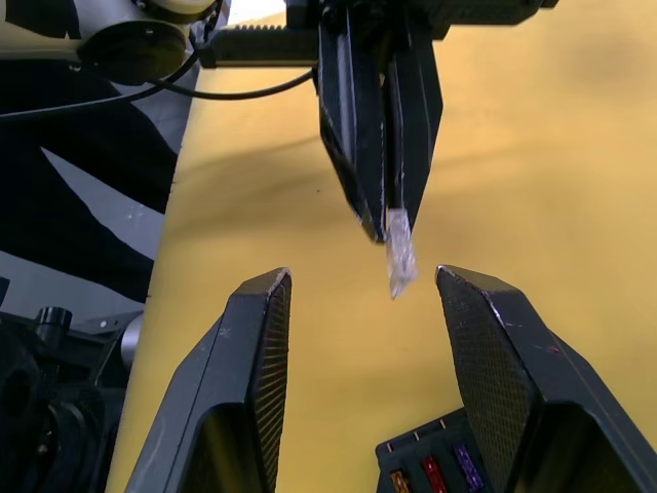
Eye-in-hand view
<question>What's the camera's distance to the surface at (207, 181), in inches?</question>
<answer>The surface at (207, 181) sits about 13.8in away.</answer>
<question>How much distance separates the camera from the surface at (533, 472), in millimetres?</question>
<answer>Roughly 65mm.</answer>
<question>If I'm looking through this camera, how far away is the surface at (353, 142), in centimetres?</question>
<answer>Roughly 10.5cm from the viewpoint.</answer>
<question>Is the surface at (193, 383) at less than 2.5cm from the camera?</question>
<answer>No</answer>
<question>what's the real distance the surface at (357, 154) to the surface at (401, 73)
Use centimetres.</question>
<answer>It's about 3.2cm.</answer>
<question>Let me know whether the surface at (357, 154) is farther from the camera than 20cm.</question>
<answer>No</answer>
